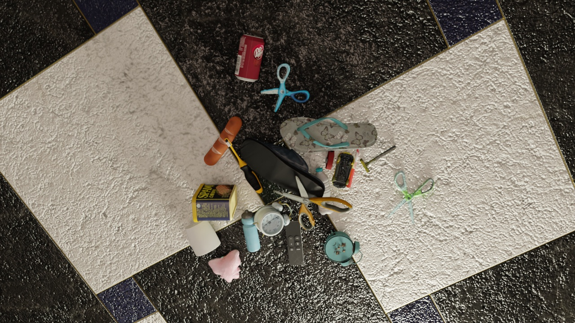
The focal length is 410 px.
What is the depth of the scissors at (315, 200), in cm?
116.1
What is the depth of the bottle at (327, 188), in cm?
118.3
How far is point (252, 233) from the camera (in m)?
1.212
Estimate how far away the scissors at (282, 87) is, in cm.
112.5
